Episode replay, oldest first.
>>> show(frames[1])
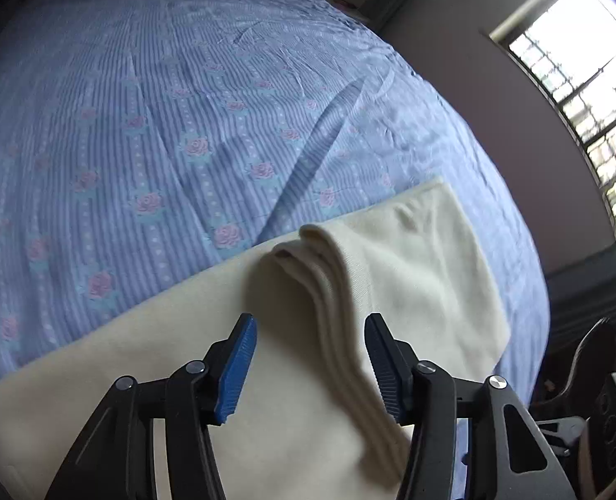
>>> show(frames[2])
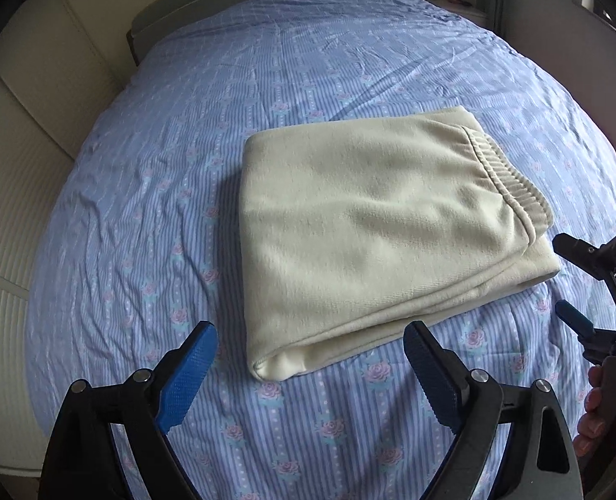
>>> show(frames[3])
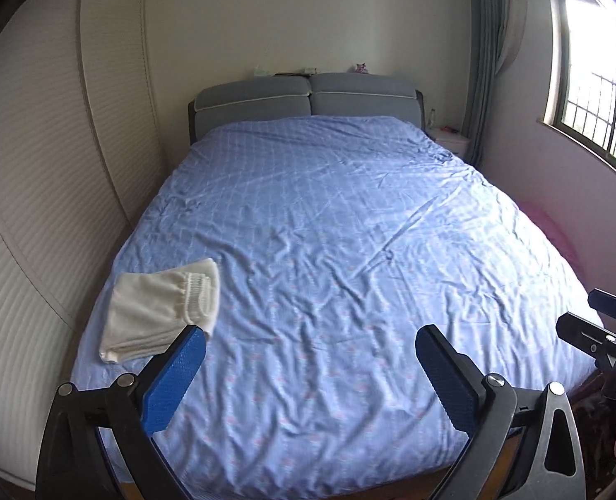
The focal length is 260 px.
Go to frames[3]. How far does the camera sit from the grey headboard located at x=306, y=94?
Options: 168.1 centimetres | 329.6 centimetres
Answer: 168.1 centimetres
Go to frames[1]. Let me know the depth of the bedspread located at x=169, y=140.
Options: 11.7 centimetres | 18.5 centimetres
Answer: 18.5 centimetres
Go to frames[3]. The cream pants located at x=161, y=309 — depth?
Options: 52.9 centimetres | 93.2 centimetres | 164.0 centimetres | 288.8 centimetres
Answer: 52.9 centimetres
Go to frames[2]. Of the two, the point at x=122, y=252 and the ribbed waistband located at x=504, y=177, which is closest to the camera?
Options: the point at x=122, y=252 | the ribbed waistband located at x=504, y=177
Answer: the ribbed waistband located at x=504, y=177
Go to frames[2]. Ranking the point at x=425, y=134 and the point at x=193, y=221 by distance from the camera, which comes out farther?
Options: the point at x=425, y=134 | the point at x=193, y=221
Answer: the point at x=193, y=221
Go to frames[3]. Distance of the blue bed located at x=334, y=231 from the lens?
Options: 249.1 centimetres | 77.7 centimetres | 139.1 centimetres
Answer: 77.7 centimetres
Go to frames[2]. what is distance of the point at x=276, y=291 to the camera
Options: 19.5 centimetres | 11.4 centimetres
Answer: 19.5 centimetres
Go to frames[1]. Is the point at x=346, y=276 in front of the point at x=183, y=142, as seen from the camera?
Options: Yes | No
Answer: Yes
